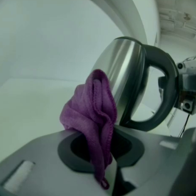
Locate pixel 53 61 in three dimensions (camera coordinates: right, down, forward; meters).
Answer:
(-0.235, -0.190, 0.264)

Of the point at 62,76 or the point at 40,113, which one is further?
the point at 62,76

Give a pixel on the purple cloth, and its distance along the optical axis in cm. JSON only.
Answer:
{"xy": [93, 108], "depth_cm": 8.4}

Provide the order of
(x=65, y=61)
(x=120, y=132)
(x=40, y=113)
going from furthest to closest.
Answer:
(x=65, y=61)
(x=40, y=113)
(x=120, y=132)

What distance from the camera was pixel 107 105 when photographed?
92 millimetres

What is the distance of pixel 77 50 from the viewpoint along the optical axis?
1.019 ft

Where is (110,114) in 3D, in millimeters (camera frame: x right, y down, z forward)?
(18, 24, 91)

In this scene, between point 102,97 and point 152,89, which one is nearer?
point 102,97

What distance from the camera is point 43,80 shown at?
287 mm

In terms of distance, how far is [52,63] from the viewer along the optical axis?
0.267 metres

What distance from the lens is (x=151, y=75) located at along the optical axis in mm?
1444

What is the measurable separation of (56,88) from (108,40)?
0.513 m

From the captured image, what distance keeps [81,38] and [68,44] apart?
8.6cm

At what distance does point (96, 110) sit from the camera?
85mm

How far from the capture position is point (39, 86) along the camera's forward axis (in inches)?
10.24

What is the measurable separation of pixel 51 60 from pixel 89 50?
0.791 feet

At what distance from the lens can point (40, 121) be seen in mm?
172

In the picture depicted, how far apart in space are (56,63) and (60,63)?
0.021 meters
